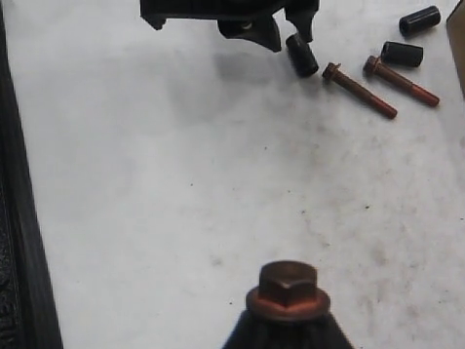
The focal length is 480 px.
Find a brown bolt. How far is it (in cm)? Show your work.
Position in the image: (332, 73)
Edges: (325, 68), (397, 111)
Apparent size = √((397 − 325)² + (111 − 68)²) = 84 px
Actual size ≈ 7.3 cm
Distance from the camera = focal length × actual size / apparent size = 480 × 7.3 / 84 = 41.7 cm
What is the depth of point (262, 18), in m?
0.337
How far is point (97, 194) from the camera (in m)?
0.375
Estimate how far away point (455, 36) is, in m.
0.433
